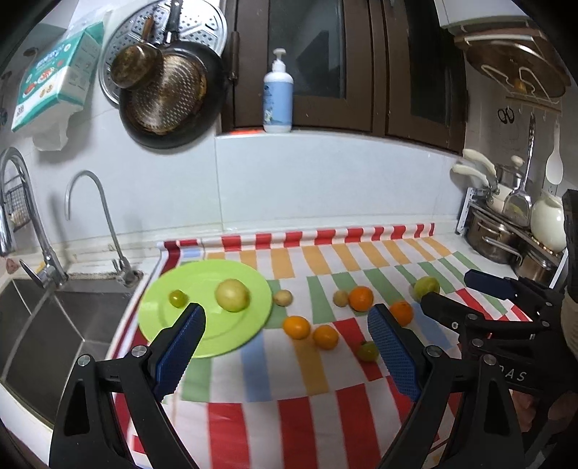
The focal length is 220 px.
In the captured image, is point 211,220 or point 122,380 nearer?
point 122,380

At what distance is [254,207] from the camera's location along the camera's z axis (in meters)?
0.473

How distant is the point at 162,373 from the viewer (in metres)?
0.061

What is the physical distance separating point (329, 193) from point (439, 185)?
1.171 ft

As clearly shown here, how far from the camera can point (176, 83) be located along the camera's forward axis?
0.905 ft

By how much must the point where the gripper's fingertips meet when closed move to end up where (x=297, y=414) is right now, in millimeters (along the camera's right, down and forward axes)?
(13, 151, 61)

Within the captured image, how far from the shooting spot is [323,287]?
387 millimetres

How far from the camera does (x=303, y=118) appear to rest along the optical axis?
1.488 ft

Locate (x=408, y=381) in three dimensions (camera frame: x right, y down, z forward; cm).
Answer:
(4.5, 5.0, 6.2)

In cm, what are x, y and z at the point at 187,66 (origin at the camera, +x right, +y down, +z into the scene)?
(-17.1, -31.1, 26.2)

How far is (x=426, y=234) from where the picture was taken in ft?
1.840

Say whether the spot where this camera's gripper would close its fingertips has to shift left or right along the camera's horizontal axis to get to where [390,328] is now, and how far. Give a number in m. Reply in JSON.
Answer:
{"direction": "right", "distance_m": 0.046}

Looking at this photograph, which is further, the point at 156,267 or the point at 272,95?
the point at 156,267

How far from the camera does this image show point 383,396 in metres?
0.202

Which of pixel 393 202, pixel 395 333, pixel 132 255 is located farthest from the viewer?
pixel 393 202

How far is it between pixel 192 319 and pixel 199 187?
39.4 cm

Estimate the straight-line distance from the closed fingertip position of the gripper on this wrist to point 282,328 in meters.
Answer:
0.194

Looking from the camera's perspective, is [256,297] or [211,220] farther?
[211,220]

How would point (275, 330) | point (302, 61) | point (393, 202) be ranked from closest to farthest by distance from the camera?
1. point (275, 330)
2. point (302, 61)
3. point (393, 202)

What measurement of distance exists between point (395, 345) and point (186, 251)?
18.90 inches

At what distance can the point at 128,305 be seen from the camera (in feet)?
1.127

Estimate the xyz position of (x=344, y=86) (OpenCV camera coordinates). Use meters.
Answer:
(0.141, -0.388, 0.428)

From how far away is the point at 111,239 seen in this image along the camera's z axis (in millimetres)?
433

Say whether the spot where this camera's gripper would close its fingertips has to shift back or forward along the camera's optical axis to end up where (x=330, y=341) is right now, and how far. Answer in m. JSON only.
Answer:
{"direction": "forward", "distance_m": 0.132}

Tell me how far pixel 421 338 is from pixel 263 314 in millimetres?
245

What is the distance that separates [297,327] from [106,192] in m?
0.503

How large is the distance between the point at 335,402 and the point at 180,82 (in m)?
0.528
